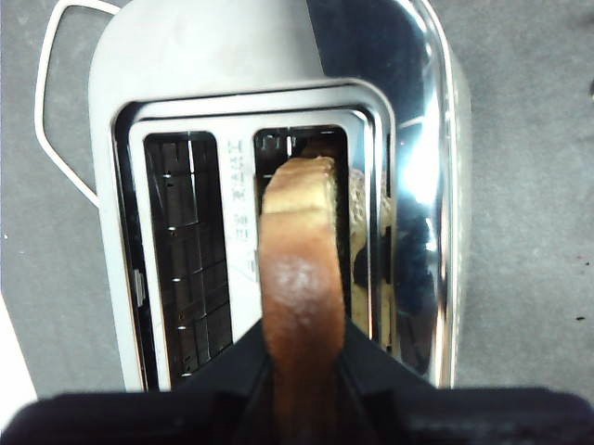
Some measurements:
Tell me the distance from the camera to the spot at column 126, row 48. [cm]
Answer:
16.8 centimeters
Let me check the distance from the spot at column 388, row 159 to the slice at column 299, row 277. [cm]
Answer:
6.5 centimeters
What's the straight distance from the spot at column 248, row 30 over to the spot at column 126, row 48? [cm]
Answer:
5.6 centimeters
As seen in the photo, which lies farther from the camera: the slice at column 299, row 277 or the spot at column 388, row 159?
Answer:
the spot at column 388, row 159
